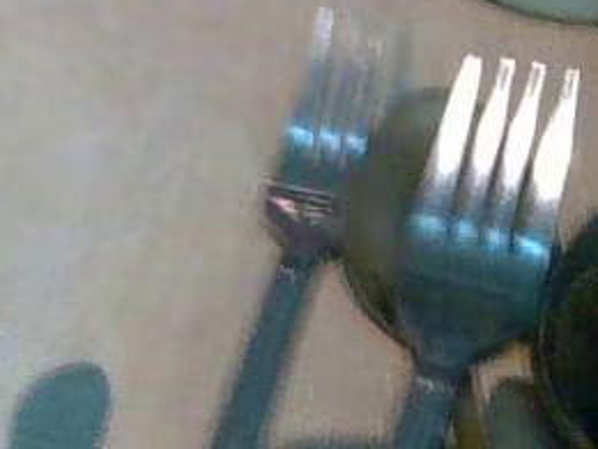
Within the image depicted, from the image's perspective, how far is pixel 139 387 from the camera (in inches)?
6.38

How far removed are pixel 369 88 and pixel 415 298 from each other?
75mm

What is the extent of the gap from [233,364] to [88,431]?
0.03 metres

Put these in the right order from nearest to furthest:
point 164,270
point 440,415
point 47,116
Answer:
point 440,415 → point 164,270 → point 47,116

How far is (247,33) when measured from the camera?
257mm

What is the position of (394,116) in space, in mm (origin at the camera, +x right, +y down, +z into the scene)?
(21, -24, 209)

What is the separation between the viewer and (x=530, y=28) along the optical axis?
0.834 feet

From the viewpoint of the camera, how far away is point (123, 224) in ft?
0.64

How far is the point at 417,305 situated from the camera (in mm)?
166

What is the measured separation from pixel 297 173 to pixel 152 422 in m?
0.07

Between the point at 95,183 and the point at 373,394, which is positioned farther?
the point at 95,183

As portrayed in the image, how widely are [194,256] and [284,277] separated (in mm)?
20

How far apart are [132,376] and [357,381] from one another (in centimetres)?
4.0

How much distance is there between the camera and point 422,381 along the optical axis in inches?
6.25

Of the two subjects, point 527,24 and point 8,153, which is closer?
point 8,153

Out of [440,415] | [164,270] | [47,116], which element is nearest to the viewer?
[440,415]

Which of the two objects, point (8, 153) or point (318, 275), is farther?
point (8, 153)

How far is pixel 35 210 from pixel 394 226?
0.256 feet

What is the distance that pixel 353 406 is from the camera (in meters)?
0.16

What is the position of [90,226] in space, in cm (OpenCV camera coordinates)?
(-4.4, 0.0, 19.5)

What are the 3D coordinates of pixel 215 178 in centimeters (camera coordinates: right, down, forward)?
(-1.9, -1.0, 20.7)

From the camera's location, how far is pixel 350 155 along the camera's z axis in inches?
8.08

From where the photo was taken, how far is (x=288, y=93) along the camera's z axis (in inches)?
9.19
